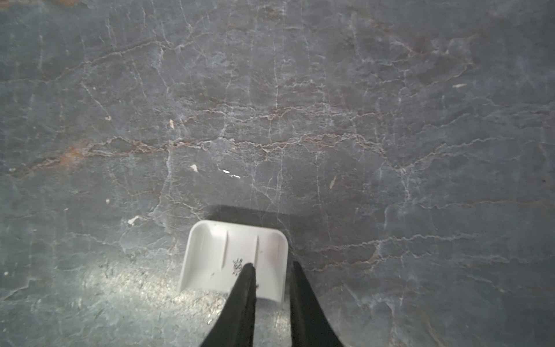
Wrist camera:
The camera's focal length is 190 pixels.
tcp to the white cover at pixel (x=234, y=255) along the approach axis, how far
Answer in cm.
1.8 centimeters.
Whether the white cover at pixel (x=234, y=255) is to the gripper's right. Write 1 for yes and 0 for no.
0
